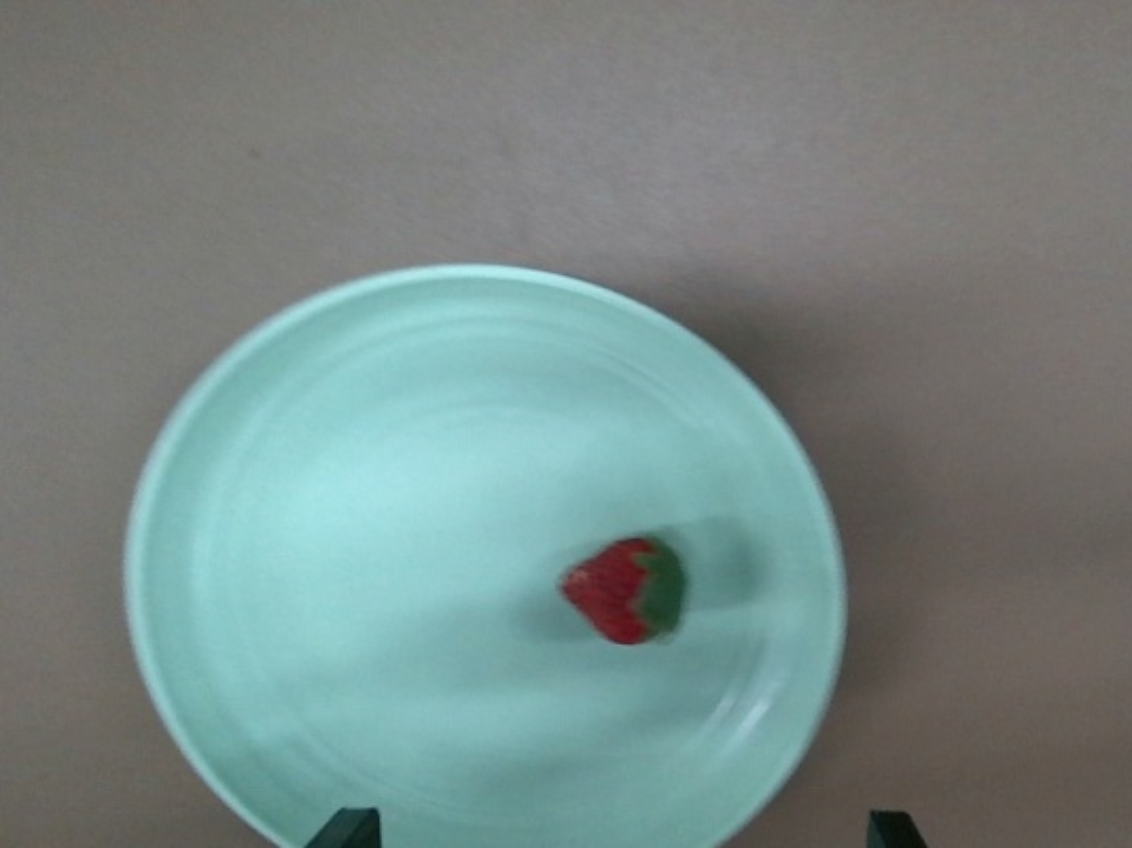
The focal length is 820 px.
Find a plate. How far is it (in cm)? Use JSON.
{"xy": [335, 573], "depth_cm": 24.6}
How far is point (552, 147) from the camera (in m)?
0.222
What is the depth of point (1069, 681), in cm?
27.7
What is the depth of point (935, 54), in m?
0.221
